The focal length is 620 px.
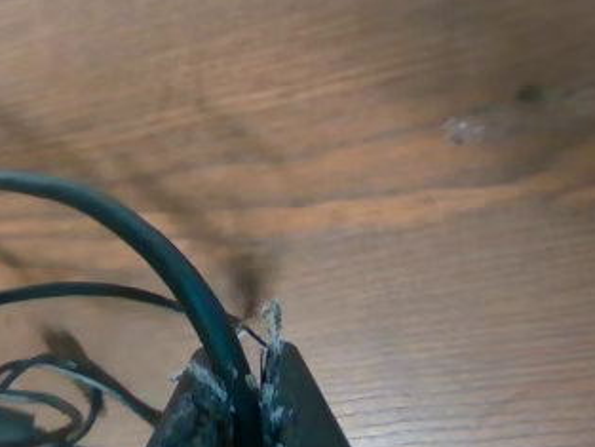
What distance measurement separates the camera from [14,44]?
38.5 cm

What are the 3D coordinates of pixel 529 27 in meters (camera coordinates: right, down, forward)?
(0.114, -0.097, 0.310)

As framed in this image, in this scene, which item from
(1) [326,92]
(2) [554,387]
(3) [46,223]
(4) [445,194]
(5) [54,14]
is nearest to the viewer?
(2) [554,387]

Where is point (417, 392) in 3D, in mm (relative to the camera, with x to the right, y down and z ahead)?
(54, 77, 295)

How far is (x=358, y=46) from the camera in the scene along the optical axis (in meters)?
0.329

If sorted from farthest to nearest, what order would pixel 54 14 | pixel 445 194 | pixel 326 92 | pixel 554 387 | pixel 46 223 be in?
pixel 54 14
pixel 46 223
pixel 326 92
pixel 445 194
pixel 554 387

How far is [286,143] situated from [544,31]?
0.138 m

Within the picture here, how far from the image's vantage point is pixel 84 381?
0.334m

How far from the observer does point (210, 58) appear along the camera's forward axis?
0.349m

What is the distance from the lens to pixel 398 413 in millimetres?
296

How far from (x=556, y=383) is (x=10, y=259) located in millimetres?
297

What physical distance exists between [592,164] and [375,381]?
141mm

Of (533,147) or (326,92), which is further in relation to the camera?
(326,92)

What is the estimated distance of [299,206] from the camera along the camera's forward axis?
322 mm

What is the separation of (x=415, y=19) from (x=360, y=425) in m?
0.204

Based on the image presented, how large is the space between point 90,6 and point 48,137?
89 millimetres

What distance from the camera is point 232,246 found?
327 mm

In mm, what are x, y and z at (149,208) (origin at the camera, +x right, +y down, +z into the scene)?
(-84, -9, 342)

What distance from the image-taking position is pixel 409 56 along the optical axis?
1.054 feet

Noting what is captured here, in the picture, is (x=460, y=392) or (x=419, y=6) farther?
(x=419, y=6)

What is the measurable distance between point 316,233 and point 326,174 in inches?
1.22

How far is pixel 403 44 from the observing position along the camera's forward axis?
32.3 cm

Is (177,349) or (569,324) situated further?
(177,349)
